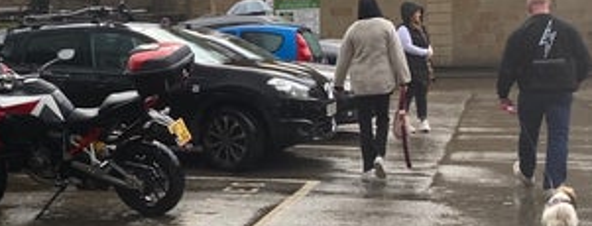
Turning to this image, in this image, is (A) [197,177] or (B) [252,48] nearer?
(A) [197,177]

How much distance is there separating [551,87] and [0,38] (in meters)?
6.15

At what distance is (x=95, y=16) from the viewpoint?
11.6 metres

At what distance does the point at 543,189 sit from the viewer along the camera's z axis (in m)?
10.1

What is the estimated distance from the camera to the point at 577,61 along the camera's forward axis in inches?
377

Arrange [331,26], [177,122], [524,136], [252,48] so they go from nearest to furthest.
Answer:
[177,122] → [524,136] → [252,48] → [331,26]

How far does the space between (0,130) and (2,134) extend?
1.4 inches

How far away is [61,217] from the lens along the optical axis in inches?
341

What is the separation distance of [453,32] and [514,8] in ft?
5.78

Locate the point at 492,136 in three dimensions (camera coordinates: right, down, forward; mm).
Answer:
(2559, 313, 14832)

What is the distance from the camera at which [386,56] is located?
1052 cm

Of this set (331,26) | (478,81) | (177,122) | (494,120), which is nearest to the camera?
(177,122)

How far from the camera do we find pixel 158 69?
8343 mm

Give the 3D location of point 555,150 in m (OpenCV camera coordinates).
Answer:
(2.14, 0.31, 9.45)

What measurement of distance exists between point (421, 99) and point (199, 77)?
464 centimetres

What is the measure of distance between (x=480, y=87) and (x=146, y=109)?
1788cm

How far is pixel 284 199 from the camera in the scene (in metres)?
9.55

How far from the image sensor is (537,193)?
10.0 m

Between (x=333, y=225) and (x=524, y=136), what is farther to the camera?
(x=524, y=136)

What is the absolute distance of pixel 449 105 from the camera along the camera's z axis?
65.9 feet

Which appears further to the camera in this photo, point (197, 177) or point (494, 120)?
point (494, 120)

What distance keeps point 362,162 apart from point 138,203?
12.0ft

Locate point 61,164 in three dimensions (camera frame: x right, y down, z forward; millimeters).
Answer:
(-1868, 410, 8562)
